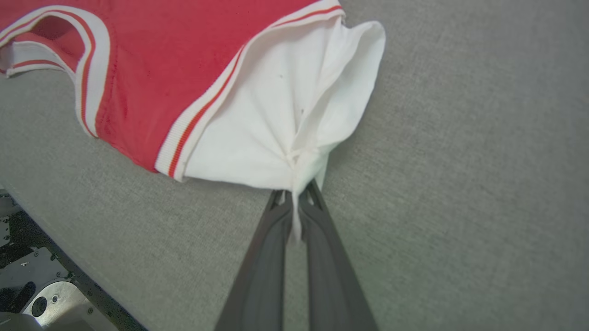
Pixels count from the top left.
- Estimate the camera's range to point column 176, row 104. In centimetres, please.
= 13.8
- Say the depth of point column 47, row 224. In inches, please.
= 5.1
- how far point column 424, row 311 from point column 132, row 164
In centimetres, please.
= 18.3
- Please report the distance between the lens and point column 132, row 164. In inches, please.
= 5.4
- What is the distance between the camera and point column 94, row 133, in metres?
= 0.139
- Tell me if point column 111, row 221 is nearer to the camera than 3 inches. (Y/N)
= N
